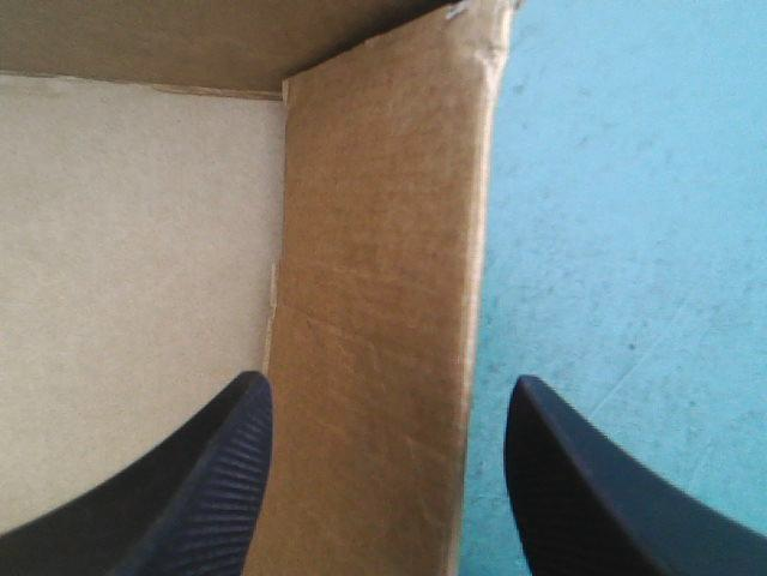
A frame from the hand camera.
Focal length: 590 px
Q: Left/right offset of the box at (285,228) with respect to the end effector?
a. 1.3 in to the right
b. 1.3 in to the left
A: b. 1.3 in to the left
Q: How far must the end effector move forward until its tips are level with the box at (285,228)?
a. 5.5 in
b. 3.4 in
c. 2.1 in
A: b. 3.4 in
Q: Looking through the wrist camera, do I go up or down to face the box at (285,228) head-on?
a. down
b. up
A: b. up
